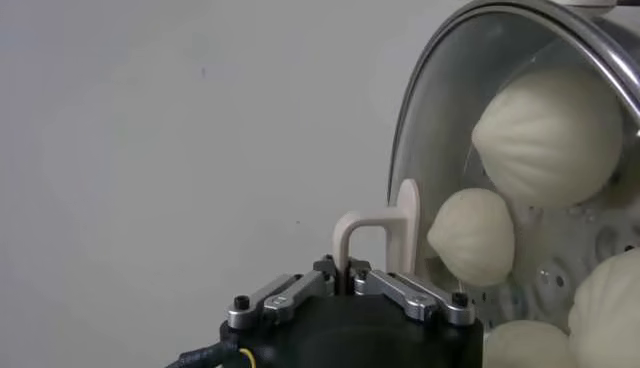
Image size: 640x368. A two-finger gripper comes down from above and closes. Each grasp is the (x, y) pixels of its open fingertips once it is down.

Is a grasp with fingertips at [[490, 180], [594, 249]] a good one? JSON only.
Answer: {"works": false, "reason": "slips"}

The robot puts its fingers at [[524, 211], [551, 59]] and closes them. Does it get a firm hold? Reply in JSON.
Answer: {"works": true}

